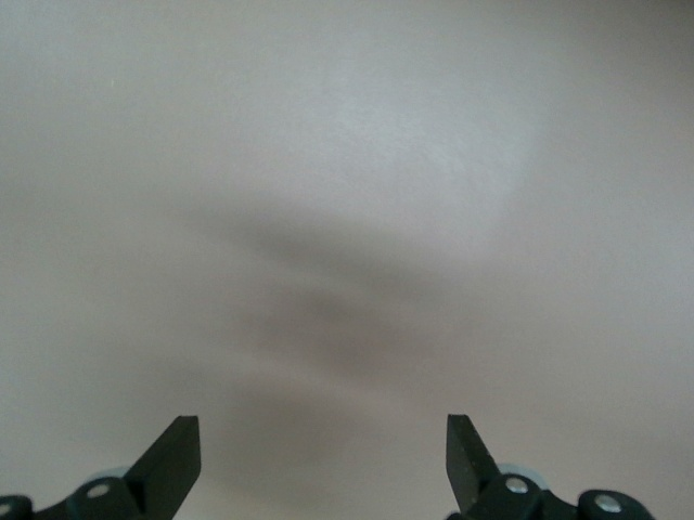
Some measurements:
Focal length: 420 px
* **greater camera distance (the surface at [581, 504], the surface at [573, 30]):** surface at [573, 30]
* **measured depth of the surface at [306, 490] (m):** 0.44
* **camera range to the surface at [432, 138] (m):** 0.37
* **depth of the surface at [521, 105] (m):** 0.35
* **depth reading for the surface at [84, 59] (m):** 0.37
* **the surface at [38, 76] depth from viewpoint (m):** 0.37
